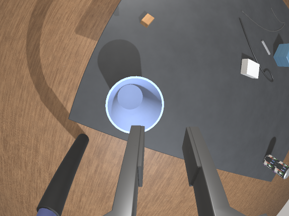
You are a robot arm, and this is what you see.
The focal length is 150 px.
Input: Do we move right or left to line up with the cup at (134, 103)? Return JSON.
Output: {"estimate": "left"}
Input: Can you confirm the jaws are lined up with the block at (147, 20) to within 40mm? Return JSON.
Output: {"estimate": false}
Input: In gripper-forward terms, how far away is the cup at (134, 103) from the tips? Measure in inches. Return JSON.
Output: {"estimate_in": 8.7}
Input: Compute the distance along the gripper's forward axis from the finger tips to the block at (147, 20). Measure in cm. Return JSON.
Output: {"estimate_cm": 26.9}
